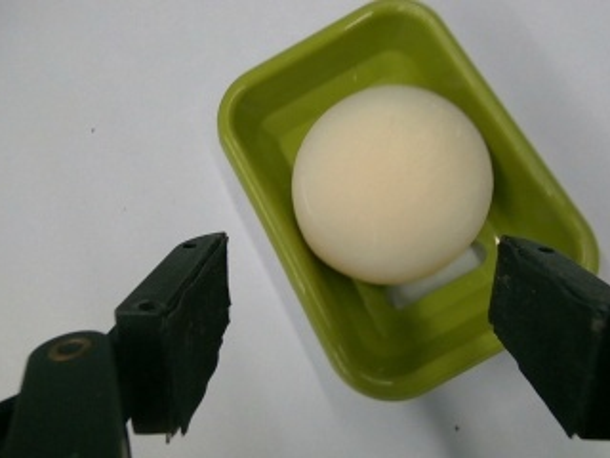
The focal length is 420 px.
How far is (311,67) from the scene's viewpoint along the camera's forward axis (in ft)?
0.53

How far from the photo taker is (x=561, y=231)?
136 mm

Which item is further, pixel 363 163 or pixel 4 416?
pixel 363 163

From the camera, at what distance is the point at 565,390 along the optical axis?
71mm

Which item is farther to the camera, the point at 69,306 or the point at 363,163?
the point at 69,306

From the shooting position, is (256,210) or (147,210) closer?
(256,210)

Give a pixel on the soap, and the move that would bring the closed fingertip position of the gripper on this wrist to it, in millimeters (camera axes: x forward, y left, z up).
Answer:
(389, 182), offset (16, -14, 21)

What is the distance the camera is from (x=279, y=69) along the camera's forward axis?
0.15m

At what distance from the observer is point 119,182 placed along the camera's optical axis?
0.658 ft

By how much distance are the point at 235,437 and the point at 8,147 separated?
0.601 feet

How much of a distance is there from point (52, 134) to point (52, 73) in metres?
0.04

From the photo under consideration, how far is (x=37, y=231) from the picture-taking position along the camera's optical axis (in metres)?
0.20

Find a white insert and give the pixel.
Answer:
(431, 281)

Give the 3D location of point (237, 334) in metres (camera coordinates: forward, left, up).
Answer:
(0.176, 0.028, -0.045)

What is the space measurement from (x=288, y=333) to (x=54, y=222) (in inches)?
4.99

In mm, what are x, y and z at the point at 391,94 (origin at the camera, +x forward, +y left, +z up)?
(135, -29, 44)

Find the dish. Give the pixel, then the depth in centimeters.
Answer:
[298, 105], 17.1 centimeters

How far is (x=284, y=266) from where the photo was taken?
142 millimetres

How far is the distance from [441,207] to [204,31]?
0.505 ft

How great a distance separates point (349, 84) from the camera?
0.17 m
